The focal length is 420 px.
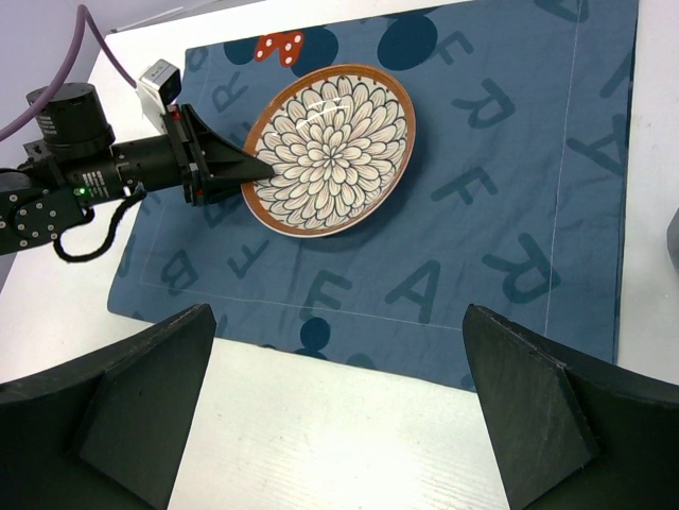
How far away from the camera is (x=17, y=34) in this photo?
699 millimetres

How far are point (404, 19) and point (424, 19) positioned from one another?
2.6cm

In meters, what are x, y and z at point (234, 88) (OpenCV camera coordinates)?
(-0.142, -0.231, 0.584)

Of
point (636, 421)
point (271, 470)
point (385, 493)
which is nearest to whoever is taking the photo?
point (636, 421)

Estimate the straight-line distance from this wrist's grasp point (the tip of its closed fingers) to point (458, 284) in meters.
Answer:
0.252

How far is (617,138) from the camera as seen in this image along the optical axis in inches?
14.07

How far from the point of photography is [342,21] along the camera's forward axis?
53.9 centimetres

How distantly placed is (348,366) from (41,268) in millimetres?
544

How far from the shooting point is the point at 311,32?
0.556 meters

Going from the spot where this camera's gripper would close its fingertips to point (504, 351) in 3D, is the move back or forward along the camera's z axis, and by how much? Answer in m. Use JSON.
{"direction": "back", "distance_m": 0.039}

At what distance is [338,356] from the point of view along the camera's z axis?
15.75 inches

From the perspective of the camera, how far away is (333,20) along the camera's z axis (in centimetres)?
54.7

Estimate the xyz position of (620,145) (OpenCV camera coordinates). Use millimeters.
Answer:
(244, -93, 355)

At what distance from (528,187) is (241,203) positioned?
322 mm

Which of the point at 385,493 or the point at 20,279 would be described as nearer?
the point at 385,493

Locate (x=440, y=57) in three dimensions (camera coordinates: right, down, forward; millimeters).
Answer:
(116, -216, 459)

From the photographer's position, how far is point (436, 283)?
0.384 metres

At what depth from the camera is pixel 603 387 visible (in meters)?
0.072

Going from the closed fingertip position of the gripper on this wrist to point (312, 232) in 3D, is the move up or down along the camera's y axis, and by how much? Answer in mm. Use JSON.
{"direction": "up", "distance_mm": 43}

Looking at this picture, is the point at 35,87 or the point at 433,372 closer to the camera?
the point at 433,372

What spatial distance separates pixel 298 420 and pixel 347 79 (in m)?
0.366

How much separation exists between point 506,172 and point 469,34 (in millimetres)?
177

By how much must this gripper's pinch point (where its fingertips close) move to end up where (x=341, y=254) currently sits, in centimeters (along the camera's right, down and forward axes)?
(0.5, -2.0, 28.4)

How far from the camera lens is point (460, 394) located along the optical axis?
0.348 m

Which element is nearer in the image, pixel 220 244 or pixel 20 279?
pixel 220 244

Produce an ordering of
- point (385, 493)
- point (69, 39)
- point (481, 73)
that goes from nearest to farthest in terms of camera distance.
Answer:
1. point (385, 493)
2. point (481, 73)
3. point (69, 39)
